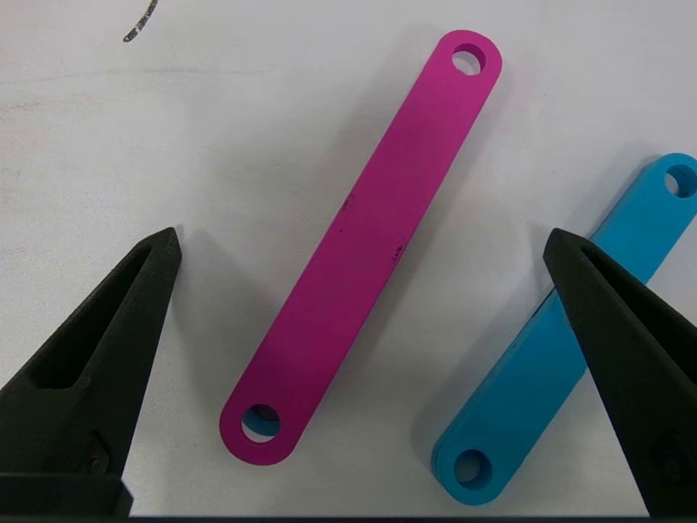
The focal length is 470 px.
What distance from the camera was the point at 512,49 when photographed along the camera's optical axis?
0.151 metres

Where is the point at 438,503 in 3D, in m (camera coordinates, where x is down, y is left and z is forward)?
(0.064, -0.024, 0.124)

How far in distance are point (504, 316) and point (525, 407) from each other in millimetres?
25

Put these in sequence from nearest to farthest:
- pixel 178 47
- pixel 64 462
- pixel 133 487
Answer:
1. pixel 64 462
2. pixel 133 487
3. pixel 178 47

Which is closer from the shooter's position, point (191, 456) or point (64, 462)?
point (64, 462)

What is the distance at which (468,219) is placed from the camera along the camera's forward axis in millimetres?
140

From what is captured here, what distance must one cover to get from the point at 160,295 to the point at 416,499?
0.276 ft

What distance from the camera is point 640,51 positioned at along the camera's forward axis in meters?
0.156

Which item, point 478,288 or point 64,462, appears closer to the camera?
point 64,462

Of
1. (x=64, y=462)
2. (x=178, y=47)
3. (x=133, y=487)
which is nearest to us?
(x=64, y=462)

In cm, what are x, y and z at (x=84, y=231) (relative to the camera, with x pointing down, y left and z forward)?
(-0.8, 7.3, 12.6)

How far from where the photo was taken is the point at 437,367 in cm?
13.1

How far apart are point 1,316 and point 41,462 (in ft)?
0.250

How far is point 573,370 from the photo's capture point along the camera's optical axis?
0.414 ft

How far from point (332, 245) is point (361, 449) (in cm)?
5.5

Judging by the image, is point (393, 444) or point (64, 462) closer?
point (64, 462)

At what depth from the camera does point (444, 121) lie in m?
0.131

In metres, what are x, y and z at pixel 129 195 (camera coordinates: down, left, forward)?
(-0.019, 0.061, 0.130)

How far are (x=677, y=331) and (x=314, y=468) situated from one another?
88 millimetres

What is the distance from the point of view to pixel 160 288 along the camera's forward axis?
111 millimetres

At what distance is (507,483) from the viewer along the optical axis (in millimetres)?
120

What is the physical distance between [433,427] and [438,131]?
80 mm

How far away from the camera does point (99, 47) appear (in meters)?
0.136
